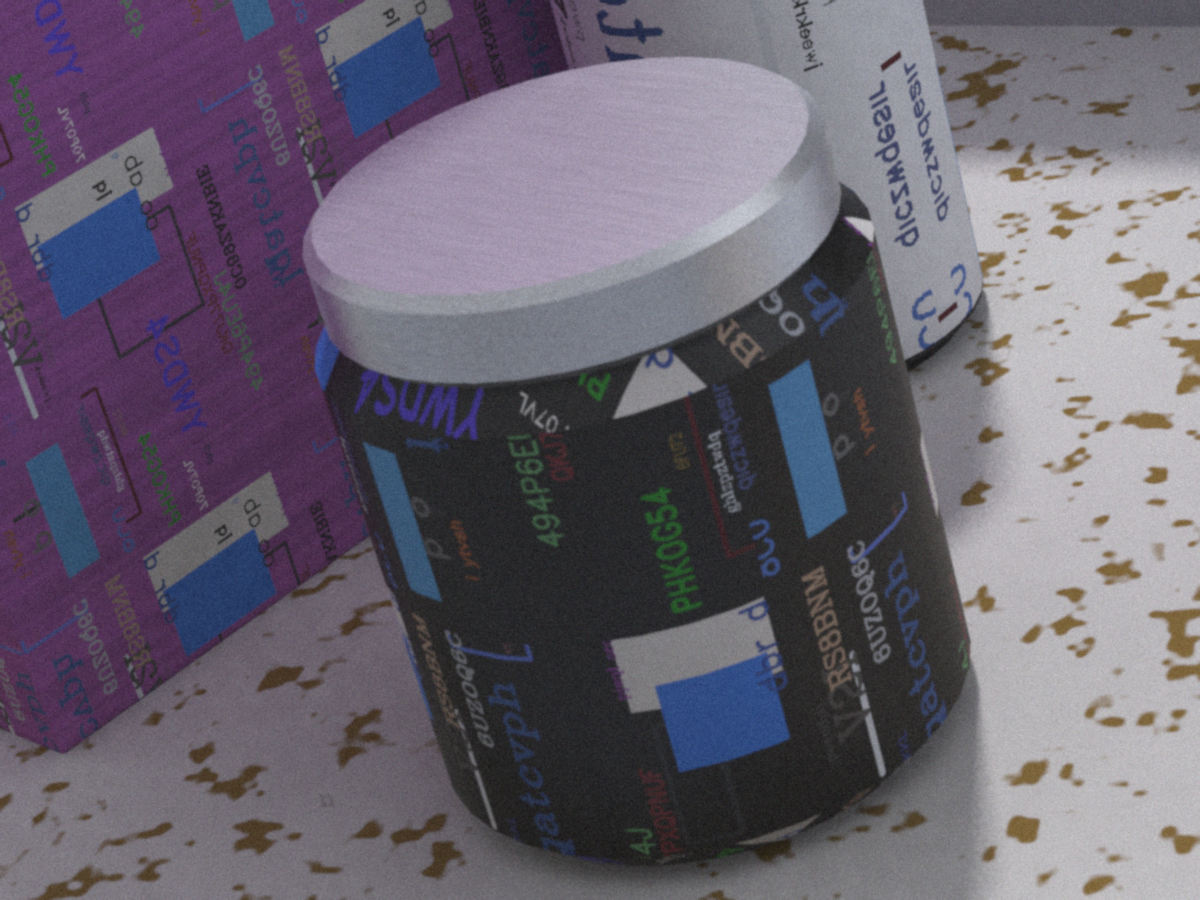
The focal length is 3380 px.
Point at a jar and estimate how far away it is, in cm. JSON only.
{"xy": [639, 459], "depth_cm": 47.0}
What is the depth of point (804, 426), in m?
0.48
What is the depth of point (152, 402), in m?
0.58
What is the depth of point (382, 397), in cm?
48.4
